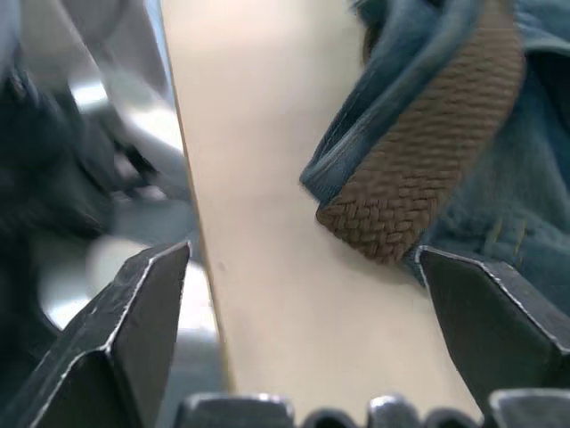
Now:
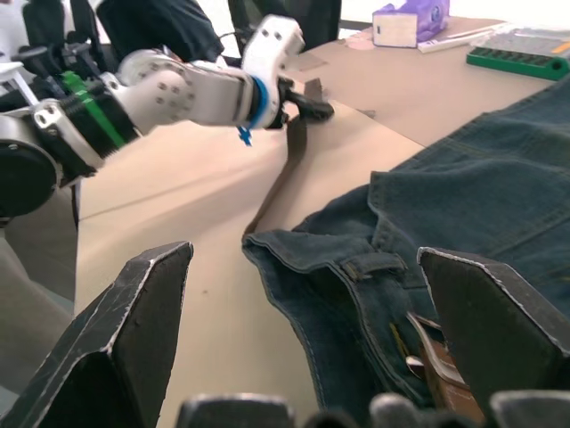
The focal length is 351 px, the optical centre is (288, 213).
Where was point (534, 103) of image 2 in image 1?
out of view
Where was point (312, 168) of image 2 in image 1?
out of view
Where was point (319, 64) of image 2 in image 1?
out of view
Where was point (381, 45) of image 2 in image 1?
out of view
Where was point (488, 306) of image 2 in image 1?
on the gripper
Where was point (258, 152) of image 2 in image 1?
out of view
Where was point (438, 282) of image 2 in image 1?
on the gripper
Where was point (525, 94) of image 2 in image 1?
out of view
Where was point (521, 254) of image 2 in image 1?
out of view
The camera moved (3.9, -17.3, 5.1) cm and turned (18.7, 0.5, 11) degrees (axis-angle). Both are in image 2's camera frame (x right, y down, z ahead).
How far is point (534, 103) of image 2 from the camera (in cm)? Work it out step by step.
In image 1: out of view, so can't triangulate
Estimated depth ≈ 39.7 cm
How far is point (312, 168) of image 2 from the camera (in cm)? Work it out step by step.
In image 1: out of view, so can't triangulate
Estimated depth ≈ 39.7 cm
